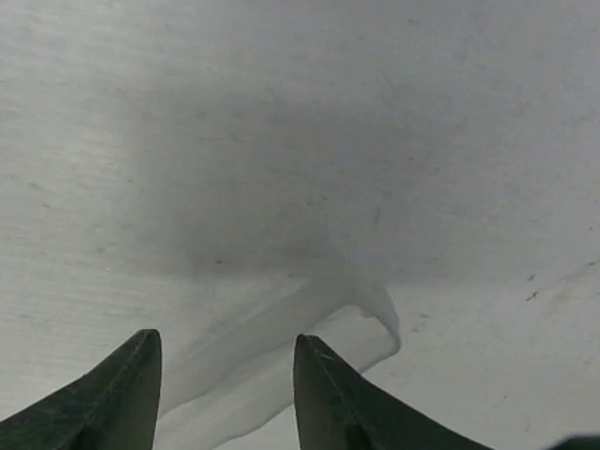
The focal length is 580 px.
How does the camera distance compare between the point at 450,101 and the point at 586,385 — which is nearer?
the point at 450,101

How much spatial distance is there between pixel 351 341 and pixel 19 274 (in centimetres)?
10.4

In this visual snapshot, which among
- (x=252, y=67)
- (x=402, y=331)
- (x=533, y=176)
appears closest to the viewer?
(x=252, y=67)

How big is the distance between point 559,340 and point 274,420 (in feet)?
0.319

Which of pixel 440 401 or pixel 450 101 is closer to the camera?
pixel 450 101

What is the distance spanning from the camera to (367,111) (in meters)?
0.149

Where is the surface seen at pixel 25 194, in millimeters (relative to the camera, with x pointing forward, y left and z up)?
(149, 74, 8)

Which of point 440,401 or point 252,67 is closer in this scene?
point 252,67

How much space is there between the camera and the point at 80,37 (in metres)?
0.133

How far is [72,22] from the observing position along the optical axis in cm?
13.1

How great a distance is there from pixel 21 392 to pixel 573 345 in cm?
18.3

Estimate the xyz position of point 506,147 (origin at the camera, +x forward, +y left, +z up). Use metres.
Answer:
(0.157, -0.053, 0.020)

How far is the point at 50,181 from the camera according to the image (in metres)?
0.148

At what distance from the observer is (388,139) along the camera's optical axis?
0.500ft

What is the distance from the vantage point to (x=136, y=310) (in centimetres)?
17.0

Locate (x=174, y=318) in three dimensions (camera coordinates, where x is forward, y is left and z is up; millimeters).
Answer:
(172, 39, -29)

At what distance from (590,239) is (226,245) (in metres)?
0.104

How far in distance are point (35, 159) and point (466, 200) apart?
0.380 ft

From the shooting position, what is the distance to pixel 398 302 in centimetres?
17.7

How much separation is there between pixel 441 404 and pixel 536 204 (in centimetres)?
7.7

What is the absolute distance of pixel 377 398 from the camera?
9.8 cm

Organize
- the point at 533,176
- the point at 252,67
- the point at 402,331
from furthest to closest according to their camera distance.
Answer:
the point at 402,331
the point at 533,176
the point at 252,67

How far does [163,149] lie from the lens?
0.147 meters
